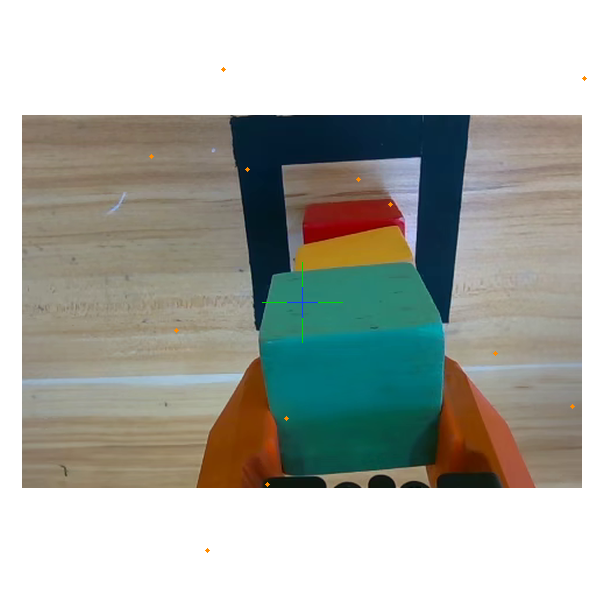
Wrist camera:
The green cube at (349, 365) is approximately 43mm in width.
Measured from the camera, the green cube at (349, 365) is 110mm away.
